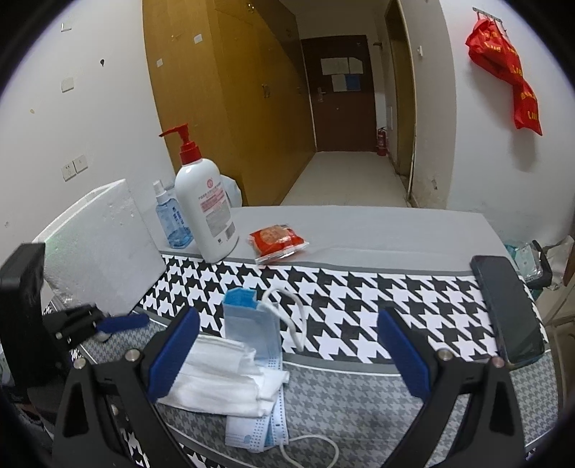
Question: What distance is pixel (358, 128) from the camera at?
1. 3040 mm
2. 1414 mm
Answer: 1.

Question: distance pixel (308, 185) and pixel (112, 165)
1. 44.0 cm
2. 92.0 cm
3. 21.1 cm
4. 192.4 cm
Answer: 4.

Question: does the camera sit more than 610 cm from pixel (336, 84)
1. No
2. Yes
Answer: 1.

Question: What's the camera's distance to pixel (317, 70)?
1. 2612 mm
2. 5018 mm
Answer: 1.

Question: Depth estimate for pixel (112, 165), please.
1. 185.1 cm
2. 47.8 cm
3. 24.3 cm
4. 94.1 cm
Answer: 4.

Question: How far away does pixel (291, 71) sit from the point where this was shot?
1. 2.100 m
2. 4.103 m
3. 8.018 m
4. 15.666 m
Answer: 1.

